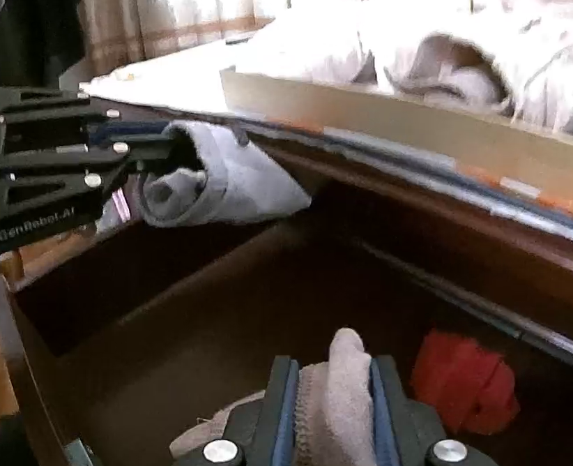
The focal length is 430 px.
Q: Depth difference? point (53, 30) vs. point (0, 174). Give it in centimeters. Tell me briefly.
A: From the camera, point (53, 30) is more distant than point (0, 174) by 91.3cm.
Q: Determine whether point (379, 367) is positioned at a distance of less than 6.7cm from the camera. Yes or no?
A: no
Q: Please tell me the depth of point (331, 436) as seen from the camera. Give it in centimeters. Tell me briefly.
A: The camera is separated from point (331, 436) by 9.6cm.
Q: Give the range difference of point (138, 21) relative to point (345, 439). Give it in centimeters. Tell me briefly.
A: The depth of point (138, 21) exceeds that of point (345, 439) by 139.2cm.
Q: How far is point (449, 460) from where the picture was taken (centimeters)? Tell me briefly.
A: Measured from the camera, point (449, 460) is 6.9cm away.
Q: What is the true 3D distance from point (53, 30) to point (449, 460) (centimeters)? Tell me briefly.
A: The real-world distance between point (53, 30) and point (449, 460) is approximately 144.4cm.
